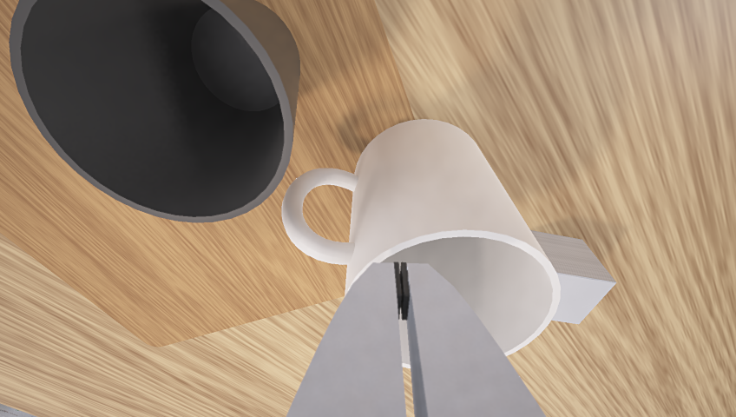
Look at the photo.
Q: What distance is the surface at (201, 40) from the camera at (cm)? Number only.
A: 18.1
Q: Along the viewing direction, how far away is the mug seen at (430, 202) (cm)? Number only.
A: 13.4
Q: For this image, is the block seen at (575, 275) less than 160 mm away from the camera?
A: Nope
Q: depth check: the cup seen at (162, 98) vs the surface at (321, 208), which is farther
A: surface at (321, 208)
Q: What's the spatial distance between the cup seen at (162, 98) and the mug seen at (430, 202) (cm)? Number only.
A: 13.9
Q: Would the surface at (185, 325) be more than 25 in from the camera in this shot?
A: Nope
